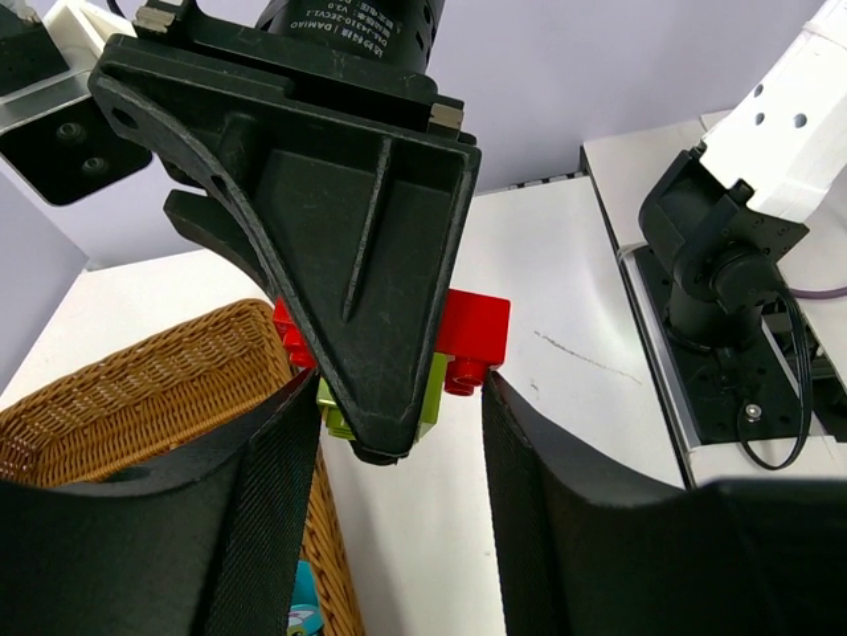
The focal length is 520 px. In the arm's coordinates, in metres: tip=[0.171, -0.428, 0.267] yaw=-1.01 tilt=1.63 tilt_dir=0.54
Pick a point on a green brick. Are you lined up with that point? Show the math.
Green brick: at (432, 391)
Where the gripper would land if lowered straight down: (401, 382)
Error right in the picture: about 0.011 m
Error up in the picture: about -0.007 m
Picture right, in the arm's axes = (cos(yaw), sin(yaw)) = (cos(-1.01), sin(-1.01)) = (0.532, -0.847)
Picture up, in the arm's axes = (-sin(yaw), cos(yaw)) = (0.847, 0.532)
Move = error right * picture right + error up * picture up = 0.011 * (0.532, -0.847) + (-0.007) * (0.847, 0.532) = (0.000, -0.013) m
New position = tip + move = (0.171, -0.428) + (0.000, -0.013) = (0.171, -0.441) m
Distance to move = sqrt(0.000^2 + (-0.013)^2) = 0.013 m
Lined up (within 0.02 m)? 0.013 < 0.02, so yes
